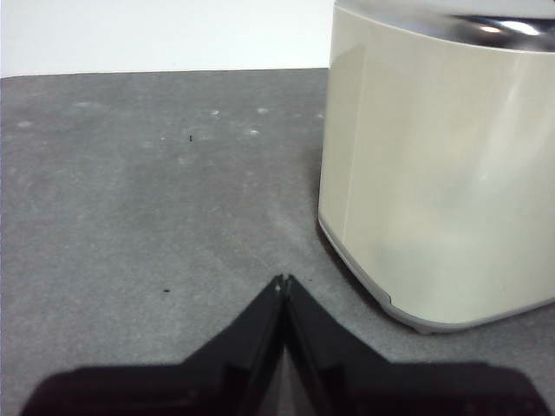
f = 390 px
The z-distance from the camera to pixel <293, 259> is 11.6 inches.
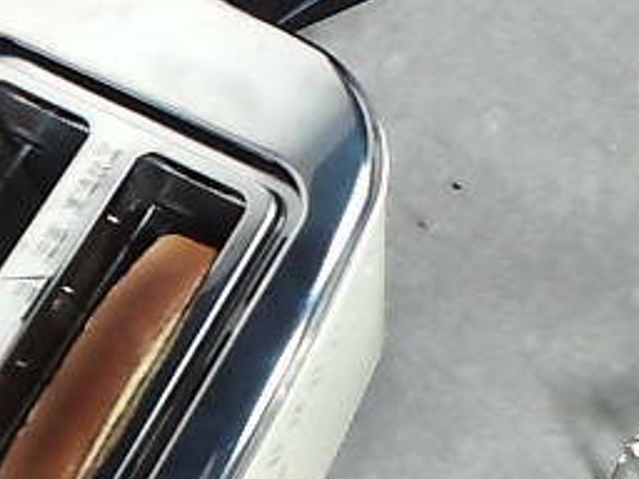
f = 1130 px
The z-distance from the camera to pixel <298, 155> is 12.8 inches.
